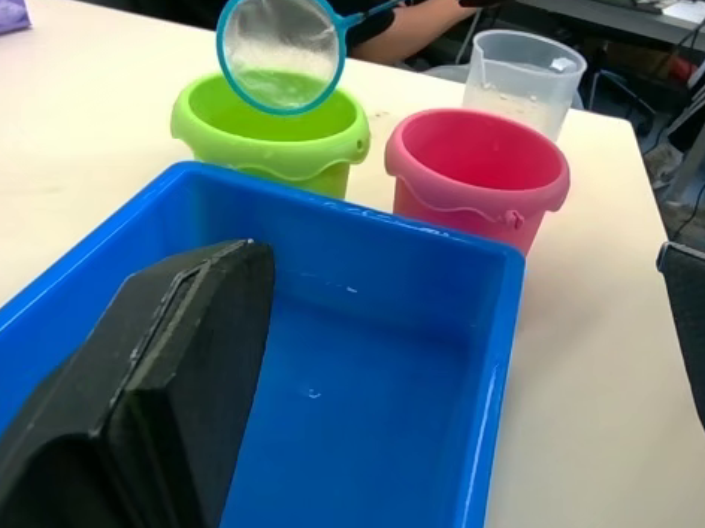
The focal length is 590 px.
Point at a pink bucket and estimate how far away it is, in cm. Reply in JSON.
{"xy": [486, 160], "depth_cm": 39.5}
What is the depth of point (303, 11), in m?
0.325
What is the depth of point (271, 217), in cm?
30.9
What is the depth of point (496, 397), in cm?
22.6
